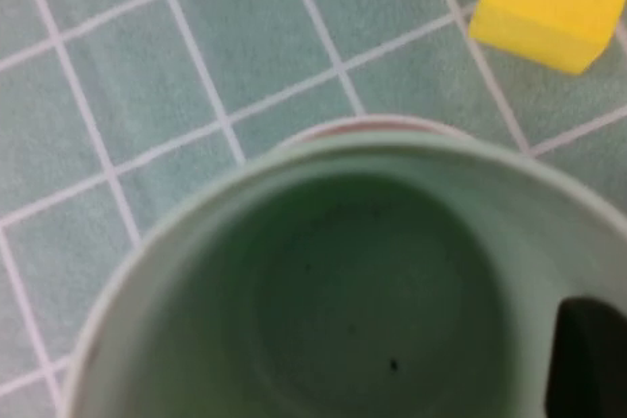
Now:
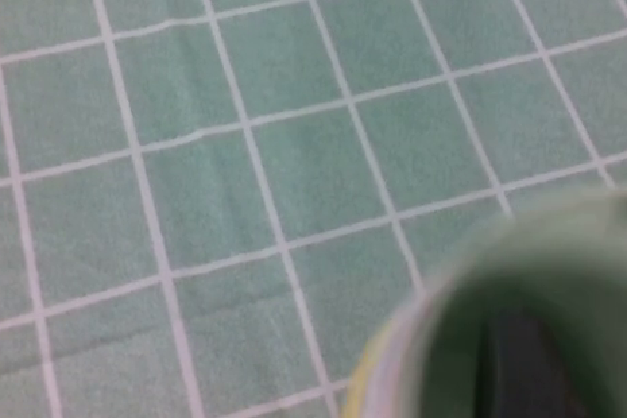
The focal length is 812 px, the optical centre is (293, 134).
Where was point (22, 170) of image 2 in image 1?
out of view
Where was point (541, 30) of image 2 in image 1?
out of view
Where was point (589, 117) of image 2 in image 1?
out of view
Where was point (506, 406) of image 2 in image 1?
on the gripper
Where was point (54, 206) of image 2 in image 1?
out of view
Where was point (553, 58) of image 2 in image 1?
out of view
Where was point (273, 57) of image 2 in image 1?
out of view
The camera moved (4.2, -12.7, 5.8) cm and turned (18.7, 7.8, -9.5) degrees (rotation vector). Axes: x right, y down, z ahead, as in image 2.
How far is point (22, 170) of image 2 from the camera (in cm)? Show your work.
In image 1: out of view, so can't triangulate
Depth by eye ≈ 29.2 cm
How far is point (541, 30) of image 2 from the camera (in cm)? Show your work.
In image 1: out of view, so can't triangulate
Depth by eye ≈ 33.8 cm
